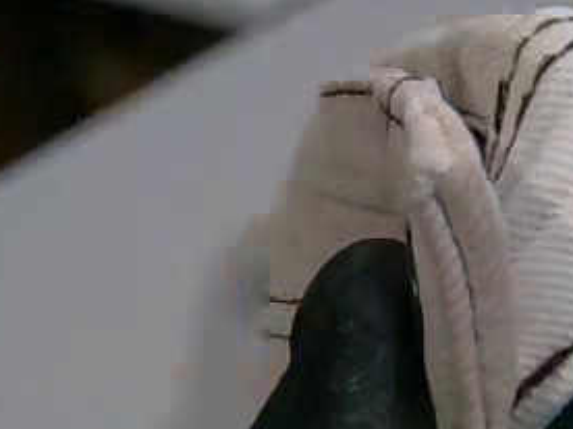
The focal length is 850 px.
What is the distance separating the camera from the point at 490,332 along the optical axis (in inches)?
2.32

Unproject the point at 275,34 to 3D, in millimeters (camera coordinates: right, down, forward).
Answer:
(-7, -138, 649)

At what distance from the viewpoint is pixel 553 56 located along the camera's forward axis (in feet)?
0.28

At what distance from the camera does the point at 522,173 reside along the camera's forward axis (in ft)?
0.25

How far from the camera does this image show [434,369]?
61mm

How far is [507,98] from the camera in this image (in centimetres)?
8.4

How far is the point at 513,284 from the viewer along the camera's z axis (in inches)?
2.43

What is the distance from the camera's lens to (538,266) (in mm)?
65

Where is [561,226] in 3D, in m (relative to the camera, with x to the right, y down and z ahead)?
(0.023, 0.001, 0.068)

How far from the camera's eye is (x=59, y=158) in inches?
21.68

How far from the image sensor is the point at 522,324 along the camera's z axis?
2.42 inches

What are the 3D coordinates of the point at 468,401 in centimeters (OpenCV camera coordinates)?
(1.3, 1.3, 5.9)
